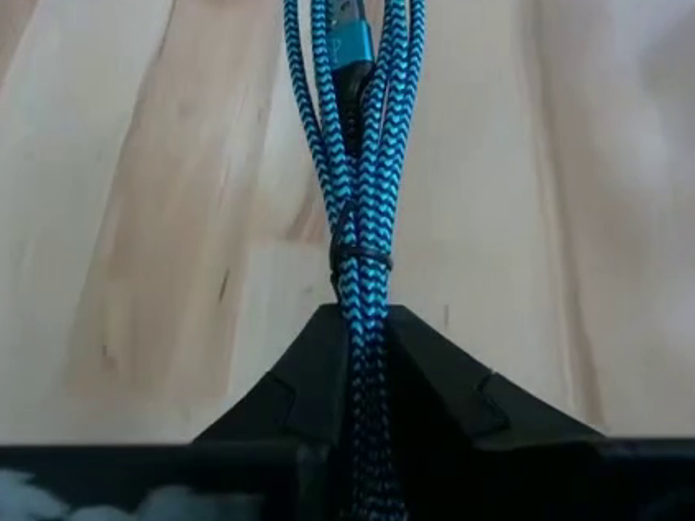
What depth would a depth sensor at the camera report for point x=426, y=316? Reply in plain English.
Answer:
The picture puts point x=426, y=316 at a depth of 153 mm.
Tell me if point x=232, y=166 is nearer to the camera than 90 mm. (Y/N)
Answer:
N
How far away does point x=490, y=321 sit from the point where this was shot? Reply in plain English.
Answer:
The camera sees point x=490, y=321 at a depth of 156 mm.
